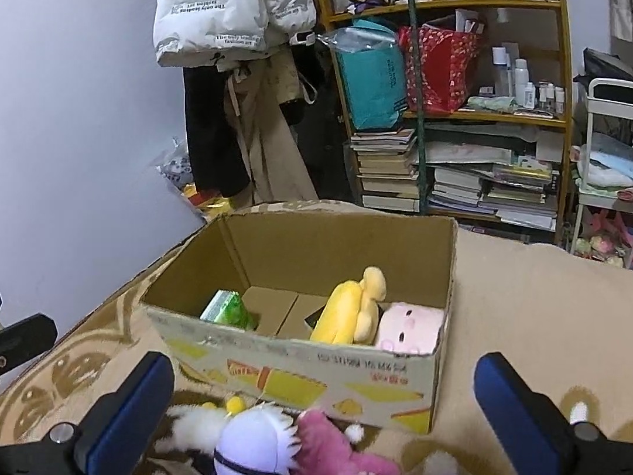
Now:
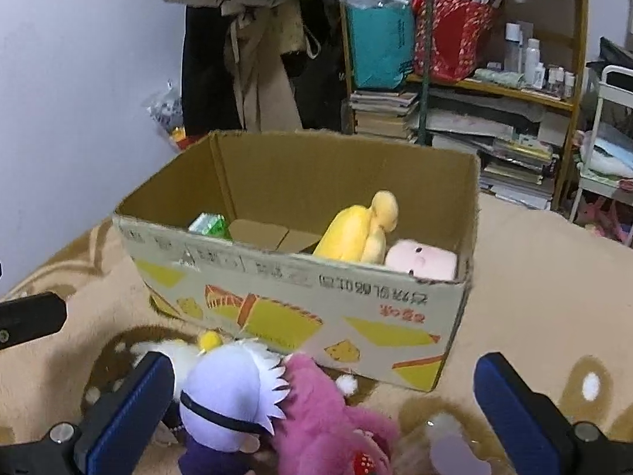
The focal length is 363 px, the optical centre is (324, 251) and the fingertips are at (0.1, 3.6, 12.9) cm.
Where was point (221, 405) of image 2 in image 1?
[247, 460]
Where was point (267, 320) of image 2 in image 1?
[281, 386]
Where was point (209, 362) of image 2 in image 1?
[235, 425]
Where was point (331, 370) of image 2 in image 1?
[341, 421]
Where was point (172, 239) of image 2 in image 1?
[194, 325]
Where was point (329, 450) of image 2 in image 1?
out of view
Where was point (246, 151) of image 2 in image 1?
[252, 230]
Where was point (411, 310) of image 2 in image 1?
[396, 376]
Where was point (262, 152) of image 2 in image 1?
[266, 230]
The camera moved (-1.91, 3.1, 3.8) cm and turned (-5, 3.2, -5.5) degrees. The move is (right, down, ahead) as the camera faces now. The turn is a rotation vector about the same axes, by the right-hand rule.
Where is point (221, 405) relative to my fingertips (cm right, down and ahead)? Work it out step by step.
In image 1: (247, 460)
Lens distortion: too large to triangulate
Depth by eye ≈ 17.2 cm
Right of the camera ≈ -5.4 cm
Down from the camera ≈ 8.1 cm
From the fingertips = (right, down, depth) − fingertips = (-5.4, 8.1, 17.2) − (0.1, 3.6, 12.9) = (-5.5, 4.5, 4.3) cm
Between the fingers? no
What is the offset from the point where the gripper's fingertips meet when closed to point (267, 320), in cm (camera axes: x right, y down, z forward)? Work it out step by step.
In image 1: (281, 386)
Lens distortion: too large to triangulate
Depth by eye ≈ 23.5 cm
Right of the camera = (x − centre x) × depth ÷ focal length = (267 − 324) × 23.5 ÷ 363 = -3.7 cm
Down from the camera = (y − centre y) × depth ÷ focal length = (320 − 251) × 23.5 ÷ 363 = 4.5 cm
From the fingertips = (right, down, depth) − fingertips = (-3.7, 4.5, 23.5) − (0.1, 3.6, 12.9) = (-3.8, 0.9, 10.6) cm
Between the fingers? no
